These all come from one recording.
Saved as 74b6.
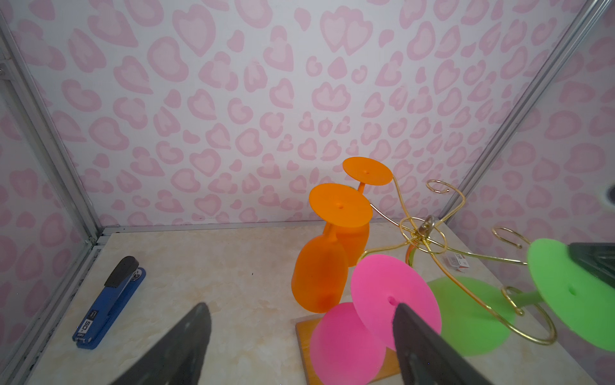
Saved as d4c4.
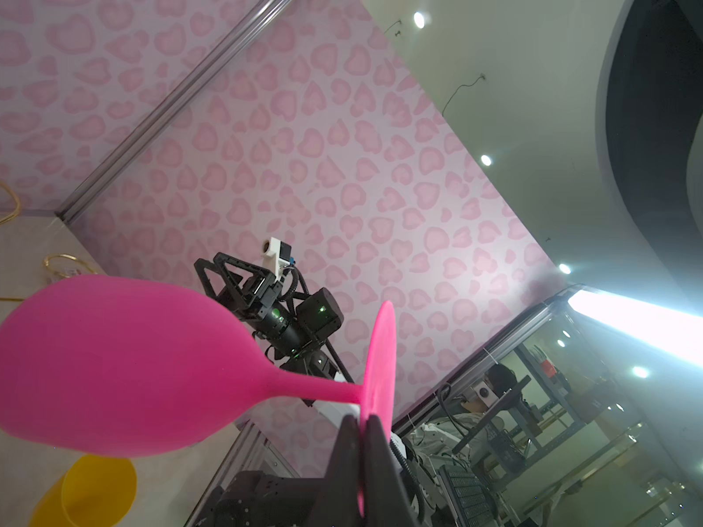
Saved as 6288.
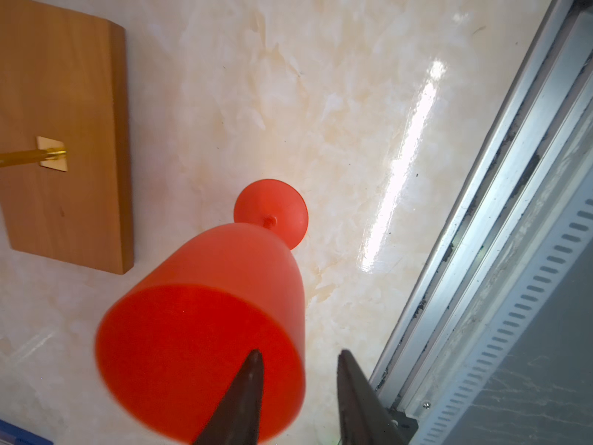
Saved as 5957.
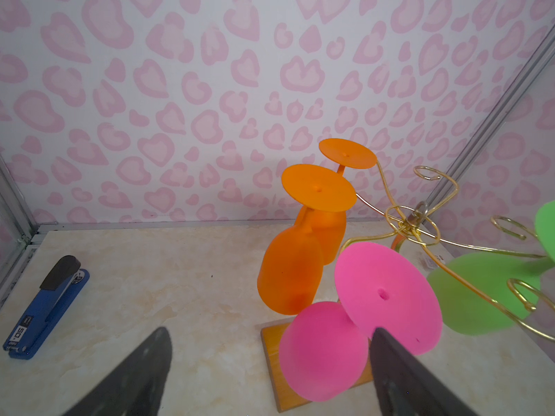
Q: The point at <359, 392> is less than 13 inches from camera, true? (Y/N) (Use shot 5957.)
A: N
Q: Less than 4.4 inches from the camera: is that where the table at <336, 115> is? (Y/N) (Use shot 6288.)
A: N
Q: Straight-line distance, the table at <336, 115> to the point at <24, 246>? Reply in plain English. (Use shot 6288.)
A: The point at <24, 246> lies at a distance from the table at <336, 115> of about 13.4 inches.
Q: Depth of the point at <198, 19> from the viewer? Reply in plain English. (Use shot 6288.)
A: The point at <198, 19> lies at roughly 7.7 inches from the camera.
